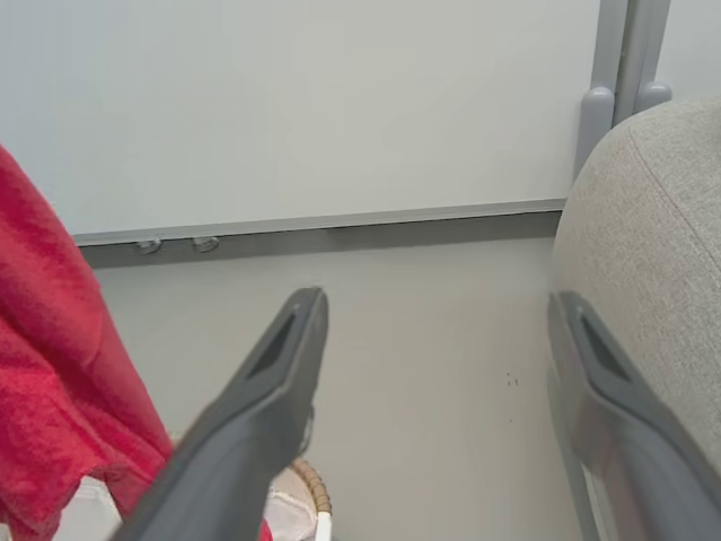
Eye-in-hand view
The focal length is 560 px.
The point at [117, 297] lies at roughly 89.0cm from the camera.
Measured in 3D, the distance from the point at [188, 540] to the point at [117, 297] is 89.9cm.
Depth-wise, the point at [137, 294] exceeds the point at [188, 540] by 82.8cm.
The camera's distance to the point at [559, 264] comes out to 47.3cm.
When the point at [146, 5] and the point at [211, 219] are compared by distance to the camera, the closer is the point at [146, 5].
The photo places the point at [6, 419] at a depth of 23.0cm.
The straight-line distance between the point at [211, 219] and the point at [559, 264] is 54.7cm.
